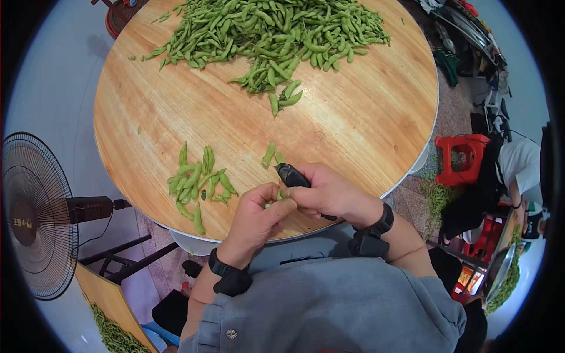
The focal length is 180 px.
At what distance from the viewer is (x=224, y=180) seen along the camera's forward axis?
300 mm

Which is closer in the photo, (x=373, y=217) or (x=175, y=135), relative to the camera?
(x=373, y=217)

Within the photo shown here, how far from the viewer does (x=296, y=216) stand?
30.4 centimetres

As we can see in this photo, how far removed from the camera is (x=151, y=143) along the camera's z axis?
12.42 inches

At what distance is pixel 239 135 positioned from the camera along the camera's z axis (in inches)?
12.26

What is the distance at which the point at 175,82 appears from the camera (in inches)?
12.68

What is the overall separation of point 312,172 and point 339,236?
0.183 m

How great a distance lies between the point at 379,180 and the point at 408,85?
0.250 m

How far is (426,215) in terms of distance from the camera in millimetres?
1009

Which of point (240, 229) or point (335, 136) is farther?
point (335, 136)

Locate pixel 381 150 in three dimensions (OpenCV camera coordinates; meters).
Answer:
(0.197, -0.035, 0.307)

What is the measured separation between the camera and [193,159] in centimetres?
31.2

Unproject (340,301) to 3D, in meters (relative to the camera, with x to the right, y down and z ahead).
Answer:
(0.073, 0.159, 0.165)

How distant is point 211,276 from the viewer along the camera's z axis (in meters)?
0.245

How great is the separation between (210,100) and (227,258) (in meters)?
0.284

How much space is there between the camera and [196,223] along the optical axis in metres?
0.296

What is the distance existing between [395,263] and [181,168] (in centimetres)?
41.8

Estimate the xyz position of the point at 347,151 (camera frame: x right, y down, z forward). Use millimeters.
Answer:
(122, -32, 308)

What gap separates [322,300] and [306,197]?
5.31 inches

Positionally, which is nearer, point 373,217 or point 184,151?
point 373,217

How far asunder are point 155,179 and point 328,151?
0.349 meters
